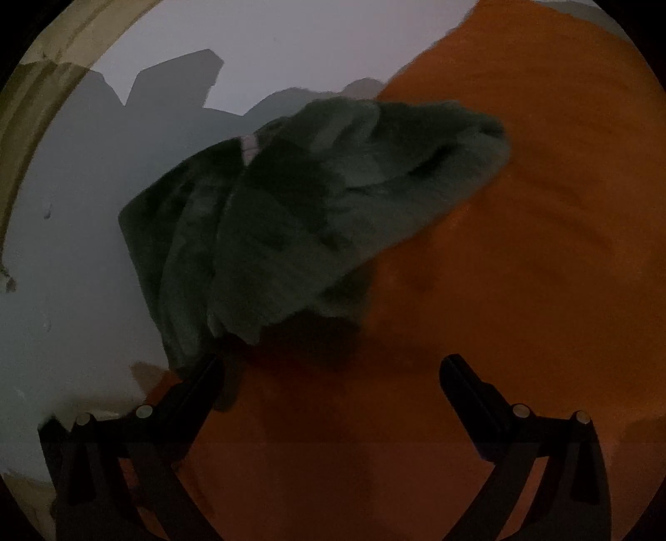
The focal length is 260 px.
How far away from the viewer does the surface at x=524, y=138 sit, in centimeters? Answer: 19.1 cm
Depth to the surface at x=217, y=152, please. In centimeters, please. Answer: 19.9 cm
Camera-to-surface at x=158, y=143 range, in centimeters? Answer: 18.8 cm
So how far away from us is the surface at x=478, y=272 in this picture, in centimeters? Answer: 18.2 cm
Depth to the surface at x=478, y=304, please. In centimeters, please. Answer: 17.4 cm
